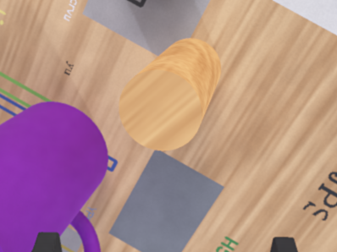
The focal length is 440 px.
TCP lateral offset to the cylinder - 0.001 m to the right.
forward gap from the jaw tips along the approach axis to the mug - 0.040 m.
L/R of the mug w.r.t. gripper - Left.
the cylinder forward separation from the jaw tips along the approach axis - 0.057 m.
